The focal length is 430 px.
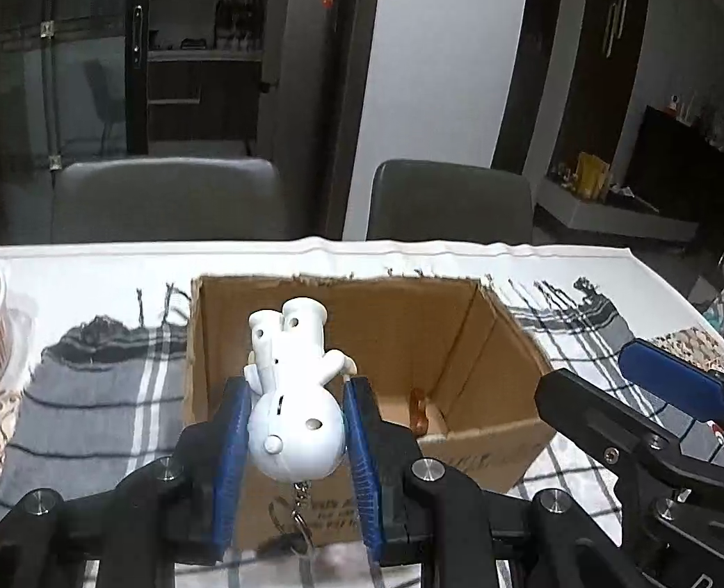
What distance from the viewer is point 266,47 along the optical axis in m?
1.338

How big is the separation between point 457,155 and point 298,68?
26.97 inches

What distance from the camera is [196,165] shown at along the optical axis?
1.912 ft

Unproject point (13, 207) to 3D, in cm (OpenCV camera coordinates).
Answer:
(-133.9, -33.7, 123.0)

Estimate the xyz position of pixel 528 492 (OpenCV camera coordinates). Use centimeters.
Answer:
(16.3, 18.5, 35.2)

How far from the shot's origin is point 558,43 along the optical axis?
2342 mm

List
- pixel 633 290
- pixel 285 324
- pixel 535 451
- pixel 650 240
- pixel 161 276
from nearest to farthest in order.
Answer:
pixel 285 324
pixel 535 451
pixel 161 276
pixel 633 290
pixel 650 240

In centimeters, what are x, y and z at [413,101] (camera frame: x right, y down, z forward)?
(19.8, -66.8, 139.0)

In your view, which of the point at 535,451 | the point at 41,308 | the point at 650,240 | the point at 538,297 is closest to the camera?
the point at 535,451

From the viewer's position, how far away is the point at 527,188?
2.708ft

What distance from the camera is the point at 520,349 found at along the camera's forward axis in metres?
0.301

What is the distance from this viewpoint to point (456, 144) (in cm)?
154.2

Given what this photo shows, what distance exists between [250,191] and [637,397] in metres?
0.633

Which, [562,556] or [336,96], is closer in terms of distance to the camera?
[562,556]

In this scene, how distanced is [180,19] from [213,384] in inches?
136.64

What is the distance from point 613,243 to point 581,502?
2.878 m

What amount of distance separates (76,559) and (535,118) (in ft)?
10.652

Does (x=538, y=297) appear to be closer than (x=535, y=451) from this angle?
No

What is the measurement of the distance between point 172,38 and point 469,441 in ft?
11.694

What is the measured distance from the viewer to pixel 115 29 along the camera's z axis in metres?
1.011

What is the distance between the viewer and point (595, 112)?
8.157 ft

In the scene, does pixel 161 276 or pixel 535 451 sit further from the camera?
pixel 161 276

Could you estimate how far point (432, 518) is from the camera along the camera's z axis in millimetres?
72
